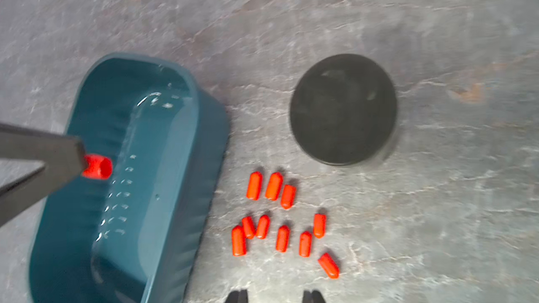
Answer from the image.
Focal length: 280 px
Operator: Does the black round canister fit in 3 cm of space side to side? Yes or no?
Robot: No.
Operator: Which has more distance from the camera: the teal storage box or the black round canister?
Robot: The teal storage box.
